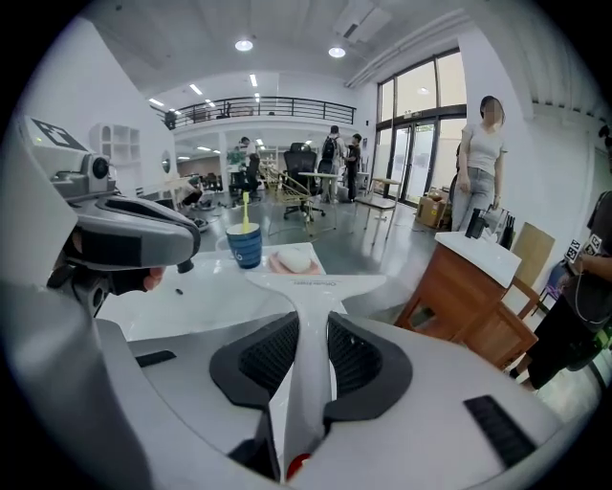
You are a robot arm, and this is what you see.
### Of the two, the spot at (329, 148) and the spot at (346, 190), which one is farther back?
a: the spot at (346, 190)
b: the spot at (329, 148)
a

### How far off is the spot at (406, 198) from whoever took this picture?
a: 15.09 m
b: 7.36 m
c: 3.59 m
c

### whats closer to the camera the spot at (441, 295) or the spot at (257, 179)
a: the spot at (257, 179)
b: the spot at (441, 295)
b

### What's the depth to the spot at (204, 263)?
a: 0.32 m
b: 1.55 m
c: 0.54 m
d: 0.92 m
a

